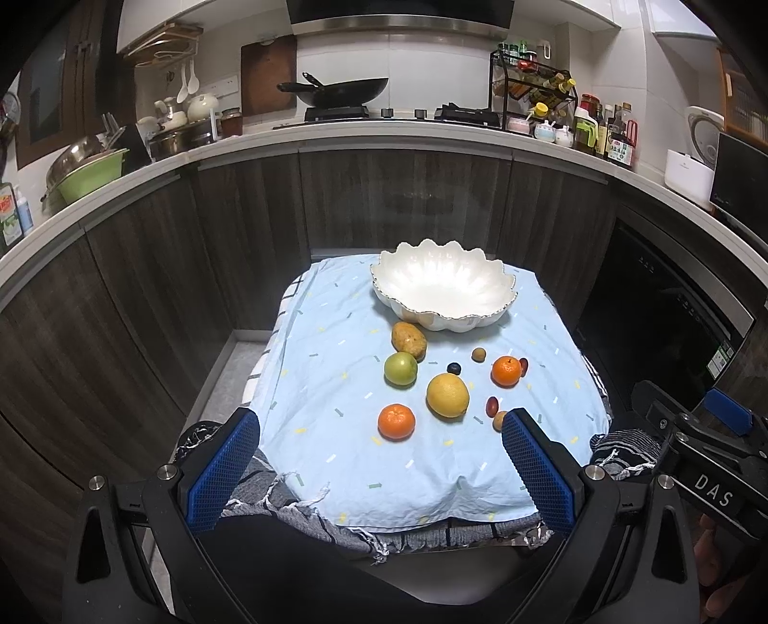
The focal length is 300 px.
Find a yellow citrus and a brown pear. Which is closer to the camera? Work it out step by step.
Yellow citrus: pixel (448, 395), depth ~ 35.4 cm
Brown pear: pixel (409, 340), depth ~ 45.5 cm
Comparison: 35.4 < 45.5
Answer: yellow citrus
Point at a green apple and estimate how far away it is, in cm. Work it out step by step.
Location: (400, 368)
Endpoints: (400, 352), (400, 388)
Size in pixels = 388 - 352 = 36 px
Real size ~ 5.0 cm
Distance = focal length * real size / size in pixels = 300 * 5.0 / 36 = 41.7 cm
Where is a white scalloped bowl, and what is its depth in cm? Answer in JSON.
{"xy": [442, 288], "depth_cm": 60.9}
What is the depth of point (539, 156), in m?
0.63
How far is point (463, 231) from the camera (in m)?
0.81
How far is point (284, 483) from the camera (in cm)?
29.6
